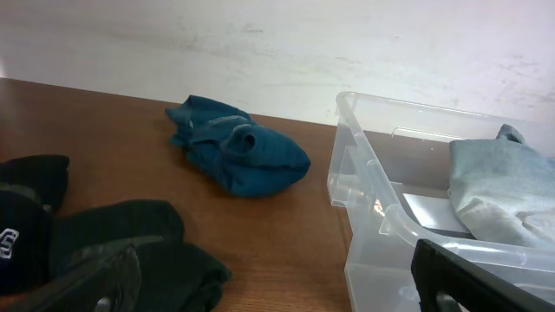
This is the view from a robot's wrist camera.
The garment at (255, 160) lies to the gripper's left.
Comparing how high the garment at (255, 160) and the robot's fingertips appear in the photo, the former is higher.
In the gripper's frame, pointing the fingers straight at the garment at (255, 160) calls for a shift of 30 millimeters to the left and 91 millimeters down.
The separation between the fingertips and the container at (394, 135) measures 372 millimeters.
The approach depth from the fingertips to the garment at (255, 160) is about 250 millimeters.
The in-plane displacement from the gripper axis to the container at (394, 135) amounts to 171 millimeters to the right and 84 millimeters down.
